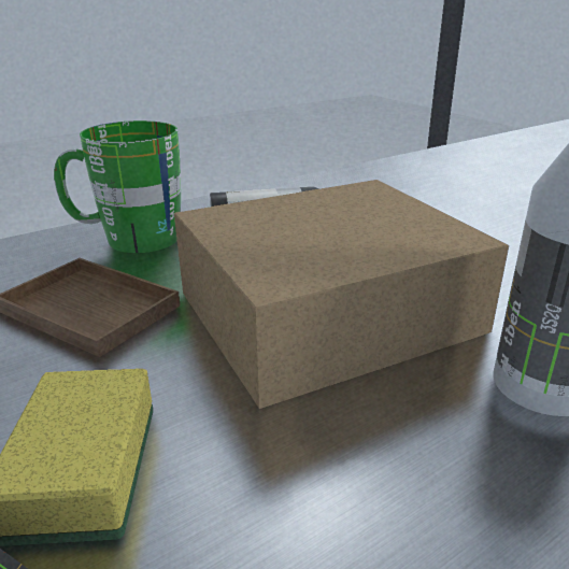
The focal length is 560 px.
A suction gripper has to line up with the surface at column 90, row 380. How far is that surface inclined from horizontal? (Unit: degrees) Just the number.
0
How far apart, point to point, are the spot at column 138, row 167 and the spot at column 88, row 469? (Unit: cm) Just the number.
30.4
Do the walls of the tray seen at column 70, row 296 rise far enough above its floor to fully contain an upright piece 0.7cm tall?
yes
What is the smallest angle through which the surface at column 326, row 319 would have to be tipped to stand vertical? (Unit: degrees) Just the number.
0
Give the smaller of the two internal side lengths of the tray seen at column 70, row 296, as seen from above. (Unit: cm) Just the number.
7.7
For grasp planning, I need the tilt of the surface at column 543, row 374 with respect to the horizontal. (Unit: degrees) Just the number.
90
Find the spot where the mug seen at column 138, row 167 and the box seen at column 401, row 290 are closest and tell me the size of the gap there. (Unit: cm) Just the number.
8.7
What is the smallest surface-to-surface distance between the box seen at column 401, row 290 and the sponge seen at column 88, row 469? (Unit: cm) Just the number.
5.8
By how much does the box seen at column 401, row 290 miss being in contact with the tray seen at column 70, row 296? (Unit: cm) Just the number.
0.7
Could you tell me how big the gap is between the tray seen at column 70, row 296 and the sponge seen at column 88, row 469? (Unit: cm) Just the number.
5.7
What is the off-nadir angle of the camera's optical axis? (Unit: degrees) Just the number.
61
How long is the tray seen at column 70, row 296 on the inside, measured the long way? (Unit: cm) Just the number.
11.2
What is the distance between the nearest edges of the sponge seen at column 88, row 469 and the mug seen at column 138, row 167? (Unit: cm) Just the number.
22.2
